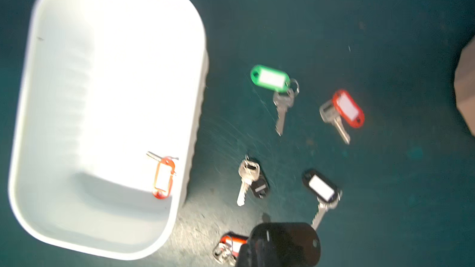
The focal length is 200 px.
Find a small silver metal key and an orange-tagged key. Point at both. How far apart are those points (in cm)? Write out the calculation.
Small silver metal key: pixel (329, 113), depth ~ 25.3 cm
Orange-tagged key: pixel (349, 110), depth ~ 24.9 cm
Gap in the image plane ~ 2.3 cm
Depth gap = 25.3 - 24.9 = 0.4 cm
Distance = sqrt(gap in the image plane**2 + depth gap**2) = sqrt(2.3**2 + 0.4**2) = 2.3 cm
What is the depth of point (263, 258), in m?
0.08
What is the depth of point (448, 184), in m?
0.25
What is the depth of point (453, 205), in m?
0.25
